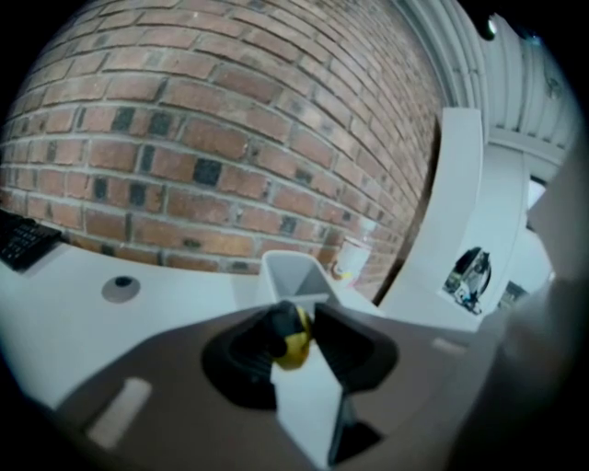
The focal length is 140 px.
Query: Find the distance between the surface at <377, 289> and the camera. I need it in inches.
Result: Approximately 29.8 inches.
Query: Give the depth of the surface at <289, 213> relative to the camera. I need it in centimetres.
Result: Approximately 28.5 centimetres.
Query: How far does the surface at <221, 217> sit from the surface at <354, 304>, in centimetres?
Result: Approximately 32.1 centimetres.
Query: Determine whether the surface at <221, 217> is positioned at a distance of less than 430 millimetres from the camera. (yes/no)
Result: Yes.
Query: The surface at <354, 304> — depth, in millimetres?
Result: Approximately 273 millimetres.
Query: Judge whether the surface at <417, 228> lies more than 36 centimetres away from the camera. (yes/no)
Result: Yes.
